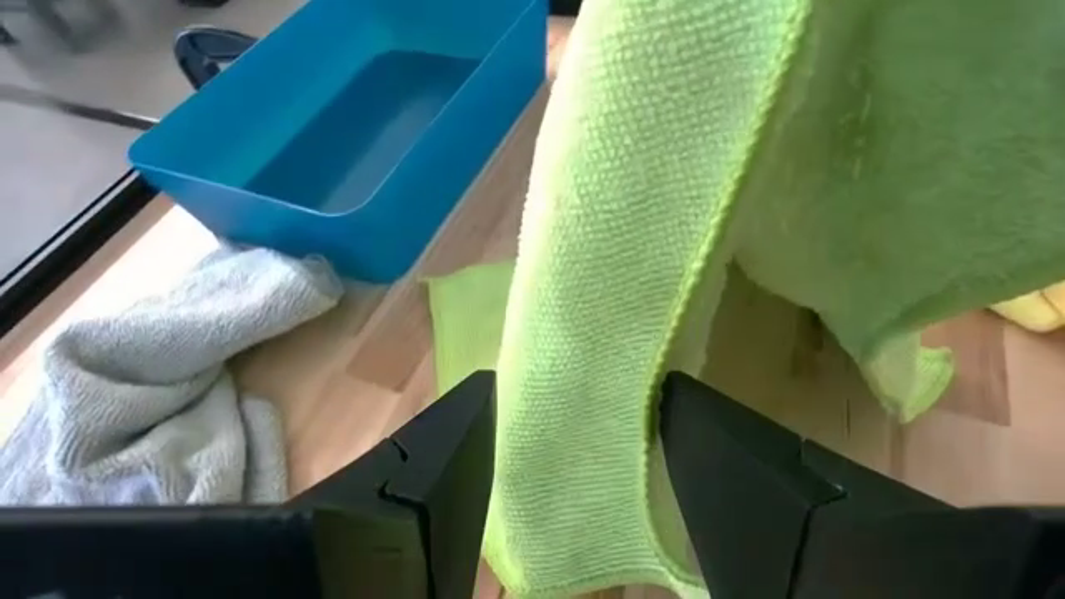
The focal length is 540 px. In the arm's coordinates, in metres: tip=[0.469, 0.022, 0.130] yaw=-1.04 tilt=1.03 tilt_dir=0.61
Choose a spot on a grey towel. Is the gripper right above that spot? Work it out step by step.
Grey towel: at (142, 431)
Spot straight below the gripper: (586, 398)
Gap right in the picture ≈ -0.209 m
Gap up in the picture ≈ 0.054 m, ignoring height (the point only appears below the landing spot because of the viewpoint)
Picture right, in the arm's axes = (cos(yaw), sin(yaw)) = (cos(-1.04), sin(-1.04)) = (0.506, -0.862)
Picture up, in the arm's axes = (-sin(yaw), cos(yaw)) = (0.862, 0.506)
Move = gap right × picture right + gap up × picture up = -0.209 × (0.506, -0.862) + 0.054 × (0.862, 0.506) = (-0.059, 0.207) m
New position = tip + move = (0.469, 0.022) + (-0.059, 0.207) = (0.410, 0.229) m
Distance to move = √((-0.059)² + 0.207²) = 0.215 m
Lined up (within 0.02 m)? 0.215 ≥ 0.02, so no
